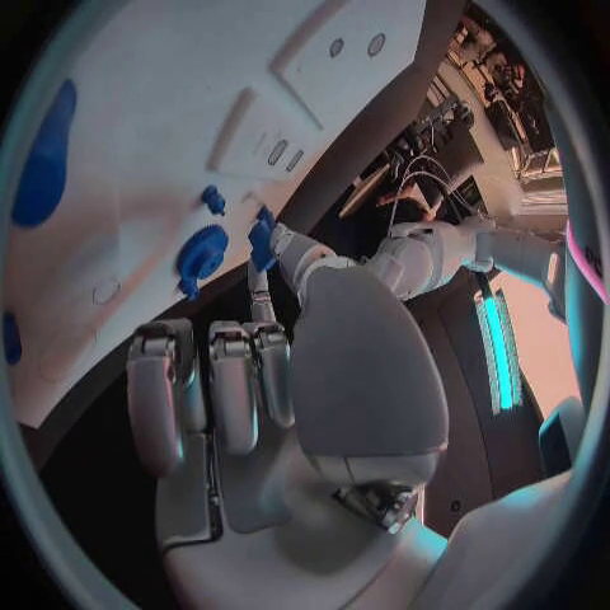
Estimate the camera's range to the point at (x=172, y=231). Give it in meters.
It's about 0.110m away.
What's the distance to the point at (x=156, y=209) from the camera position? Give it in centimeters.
The camera is 8.1cm from the point at (x=156, y=209).
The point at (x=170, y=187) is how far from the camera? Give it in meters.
Roughly 0.080m from the viewpoint.
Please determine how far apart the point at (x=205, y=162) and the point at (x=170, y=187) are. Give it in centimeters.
It's about 2.6cm.
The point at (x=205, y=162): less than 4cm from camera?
no
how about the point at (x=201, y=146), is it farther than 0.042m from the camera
yes
